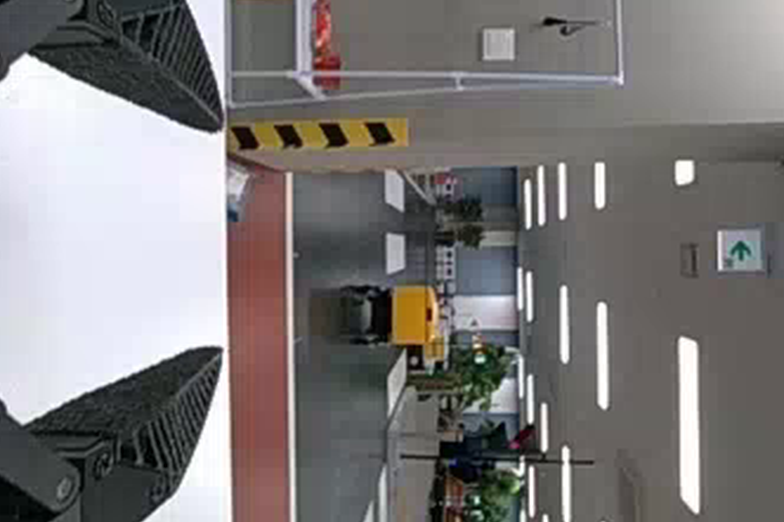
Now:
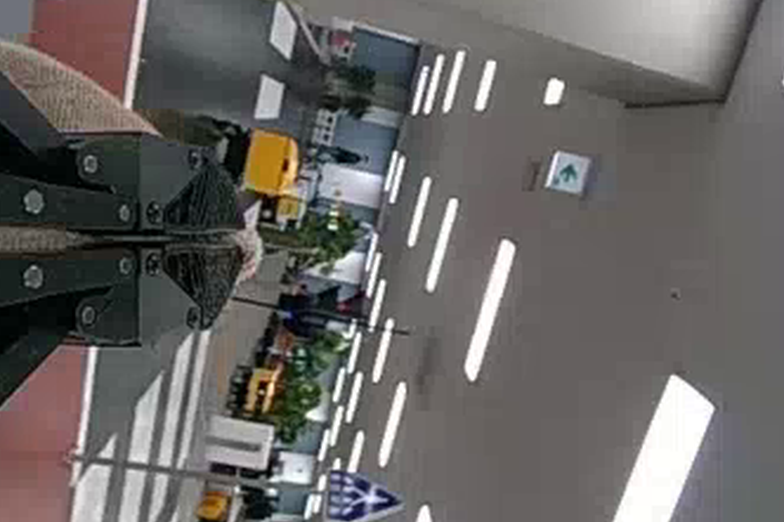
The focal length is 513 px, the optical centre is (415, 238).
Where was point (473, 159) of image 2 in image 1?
[609, 258]
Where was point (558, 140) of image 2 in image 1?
[709, 218]
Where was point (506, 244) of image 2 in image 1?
[684, 342]
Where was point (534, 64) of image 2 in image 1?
[662, 153]
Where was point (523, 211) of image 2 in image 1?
[692, 301]
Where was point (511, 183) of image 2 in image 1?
[664, 273]
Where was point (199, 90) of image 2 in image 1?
[340, 265]
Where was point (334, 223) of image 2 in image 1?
[480, 355]
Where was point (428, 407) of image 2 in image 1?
out of view
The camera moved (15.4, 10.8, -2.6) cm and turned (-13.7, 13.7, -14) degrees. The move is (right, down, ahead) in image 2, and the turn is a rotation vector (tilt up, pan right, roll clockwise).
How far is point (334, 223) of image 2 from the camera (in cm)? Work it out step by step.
In image 1: (480, 355)
Lens distortion: small
Without the rotation = (480, 355) rotated by (13.7, -13.7, 14) degrees = (343, 228)
Shift in x = 343 - 334 = 9 px, too small to triangulate
Depth ~ 964.2 cm
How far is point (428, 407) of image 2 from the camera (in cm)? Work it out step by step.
In image 1: out of view, so can't triangulate
Depth ~ 569.6 cm
